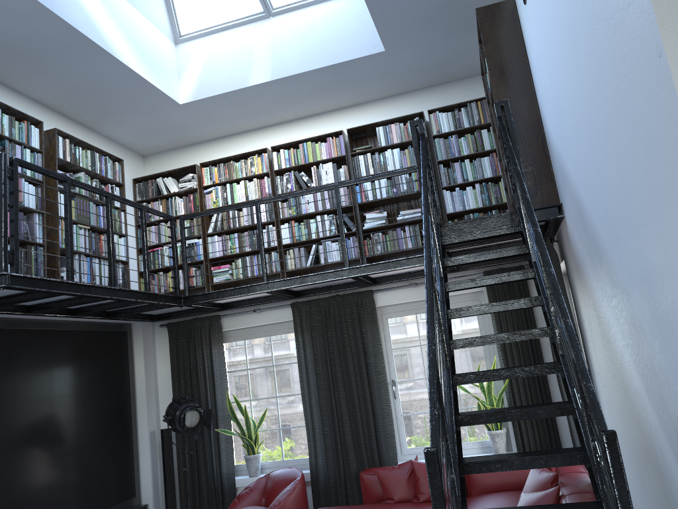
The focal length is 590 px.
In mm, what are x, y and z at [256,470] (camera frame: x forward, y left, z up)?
(6296, 885, -2573)

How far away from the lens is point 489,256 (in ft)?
12.3

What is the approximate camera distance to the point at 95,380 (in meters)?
5.98

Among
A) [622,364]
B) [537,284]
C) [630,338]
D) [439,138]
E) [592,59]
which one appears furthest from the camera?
[439,138]

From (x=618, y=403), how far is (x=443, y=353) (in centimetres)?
113

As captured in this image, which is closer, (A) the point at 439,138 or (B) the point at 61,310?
(B) the point at 61,310

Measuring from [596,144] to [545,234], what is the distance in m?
2.15

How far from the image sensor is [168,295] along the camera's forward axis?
5.63 meters

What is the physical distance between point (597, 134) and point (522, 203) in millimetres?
1049

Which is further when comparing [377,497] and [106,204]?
[377,497]

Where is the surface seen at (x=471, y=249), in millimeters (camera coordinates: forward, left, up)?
(5215, -1174, -165)

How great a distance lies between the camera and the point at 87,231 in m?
5.68

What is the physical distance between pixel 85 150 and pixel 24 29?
4.96 ft

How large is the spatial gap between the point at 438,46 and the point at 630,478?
4055mm

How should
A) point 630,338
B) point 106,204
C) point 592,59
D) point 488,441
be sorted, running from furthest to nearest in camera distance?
point 488,441
point 106,204
point 630,338
point 592,59

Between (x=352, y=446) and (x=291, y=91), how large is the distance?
3.75 m

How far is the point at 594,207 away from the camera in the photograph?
114 inches

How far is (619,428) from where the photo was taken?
11.1 feet

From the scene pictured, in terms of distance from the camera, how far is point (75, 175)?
5796 millimetres

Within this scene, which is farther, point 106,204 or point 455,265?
point 106,204

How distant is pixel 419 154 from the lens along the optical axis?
4326 millimetres

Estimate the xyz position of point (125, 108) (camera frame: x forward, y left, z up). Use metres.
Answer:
(6.11, 2.22, 1.28)

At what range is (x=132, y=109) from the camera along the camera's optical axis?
20.2ft
